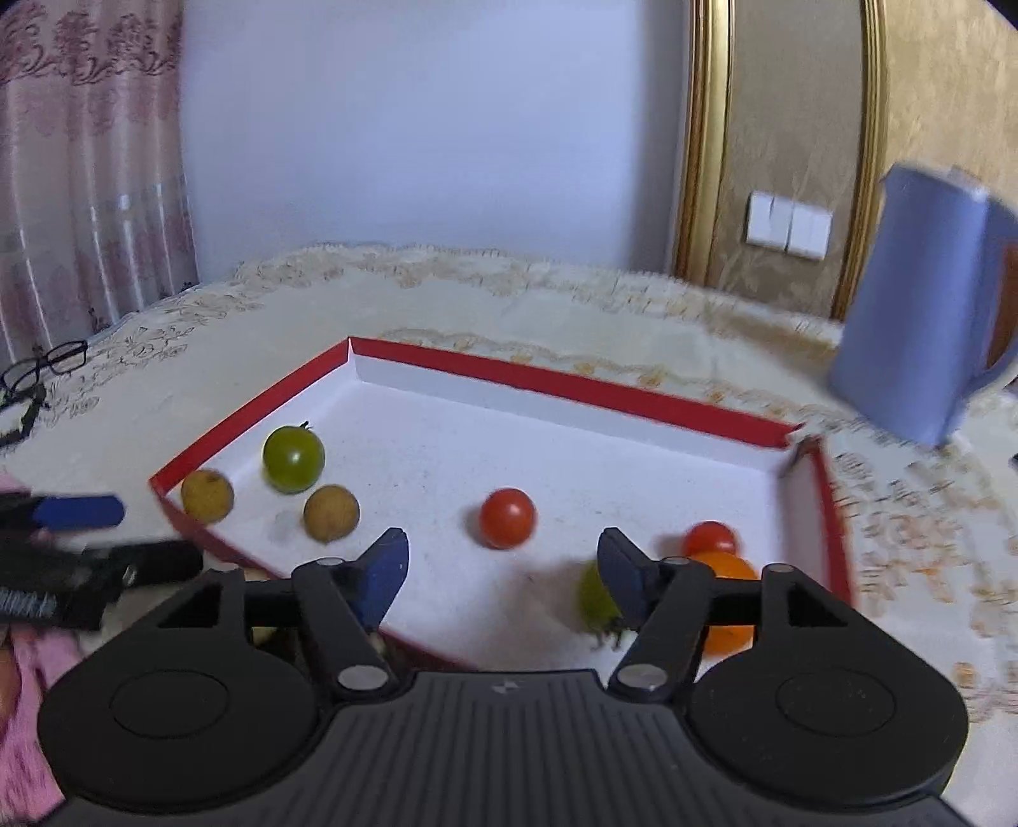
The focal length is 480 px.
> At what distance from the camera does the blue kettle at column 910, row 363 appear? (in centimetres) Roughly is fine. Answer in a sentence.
The blue kettle at column 910, row 363 sits 28 centimetres from the camera.
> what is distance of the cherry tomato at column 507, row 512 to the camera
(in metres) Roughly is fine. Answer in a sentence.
The cherry tomato at column 507, row 512 lies at roughly 0.20 metres from the camera.
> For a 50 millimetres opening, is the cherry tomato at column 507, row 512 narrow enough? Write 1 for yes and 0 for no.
1
